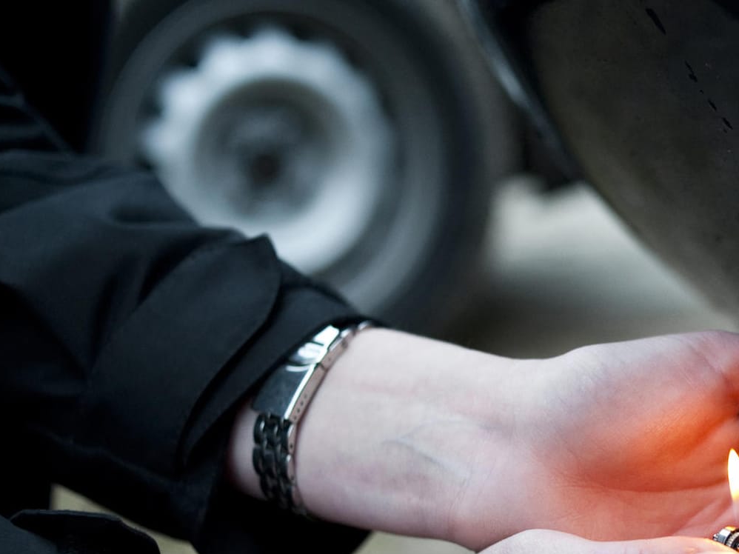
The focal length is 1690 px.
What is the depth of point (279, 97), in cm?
254.9
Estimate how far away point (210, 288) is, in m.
1.491
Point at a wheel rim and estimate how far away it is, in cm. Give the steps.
Location: (275, 143)
Opposite edges: (162, 75), (378, 203)
Span in pixels = √((378 - 162)² + (203 - 75)²) = 251 px
Real span ≈ 38.0 cm
Depth = focal length · real span / span in pixels = 1690 · 38.0 / 251 = 255.9 cm
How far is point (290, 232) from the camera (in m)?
2.614
